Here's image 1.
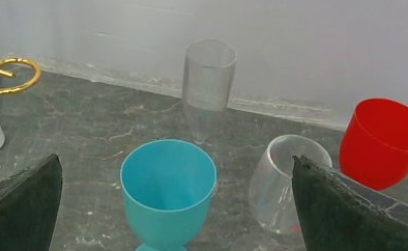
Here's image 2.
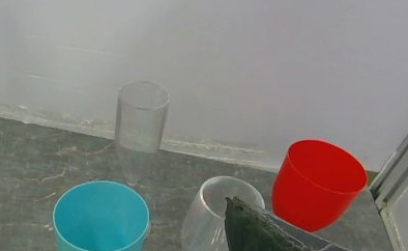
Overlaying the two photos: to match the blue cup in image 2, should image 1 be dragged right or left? Left.
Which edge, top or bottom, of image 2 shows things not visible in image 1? Top.
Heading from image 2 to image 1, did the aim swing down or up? Down.
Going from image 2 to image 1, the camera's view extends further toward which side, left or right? Left.
